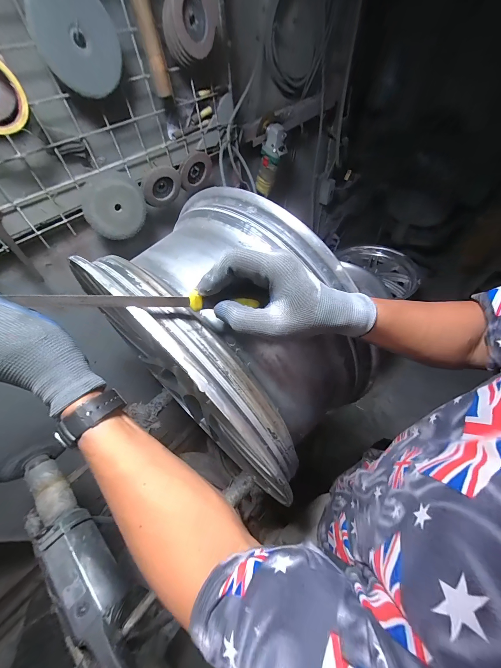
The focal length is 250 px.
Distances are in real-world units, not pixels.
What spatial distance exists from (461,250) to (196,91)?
5.536ft

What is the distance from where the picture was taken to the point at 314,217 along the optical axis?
1.24 meters

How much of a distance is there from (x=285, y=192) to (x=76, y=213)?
830mm

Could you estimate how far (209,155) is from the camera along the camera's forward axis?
1.959 ft

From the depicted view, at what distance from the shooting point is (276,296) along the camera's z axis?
231 mm

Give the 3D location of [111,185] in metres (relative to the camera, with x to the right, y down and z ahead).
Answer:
(-0.271, -0.289, 0.490)

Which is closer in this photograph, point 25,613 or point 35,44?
point 35,44

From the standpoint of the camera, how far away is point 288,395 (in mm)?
325

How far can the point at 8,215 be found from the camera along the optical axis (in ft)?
1.38

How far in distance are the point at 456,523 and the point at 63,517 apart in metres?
0.62

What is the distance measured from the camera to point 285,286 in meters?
0.22

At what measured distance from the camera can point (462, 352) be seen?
30.6cm

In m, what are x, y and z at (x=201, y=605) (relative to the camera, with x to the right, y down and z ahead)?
(-0.036, 0.196, 0.183)

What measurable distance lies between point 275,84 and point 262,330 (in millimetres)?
905

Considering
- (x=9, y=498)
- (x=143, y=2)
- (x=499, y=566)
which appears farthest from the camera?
(x=9, y=498)

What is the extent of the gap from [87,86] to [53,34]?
0.06 m

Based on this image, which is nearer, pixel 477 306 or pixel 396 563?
pixel 396 563

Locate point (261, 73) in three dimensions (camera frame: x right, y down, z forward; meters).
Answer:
(0.030, -0.740, 0.716)

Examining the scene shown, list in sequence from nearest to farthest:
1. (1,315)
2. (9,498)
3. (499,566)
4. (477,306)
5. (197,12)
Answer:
(499,566), (1,315), (477,306), (197,12), (9,498)

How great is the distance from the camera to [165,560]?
0.20 metres

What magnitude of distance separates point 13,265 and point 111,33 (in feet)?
1.37

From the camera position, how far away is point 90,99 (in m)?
0.42

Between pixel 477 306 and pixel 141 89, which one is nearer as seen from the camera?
pixel 477 306
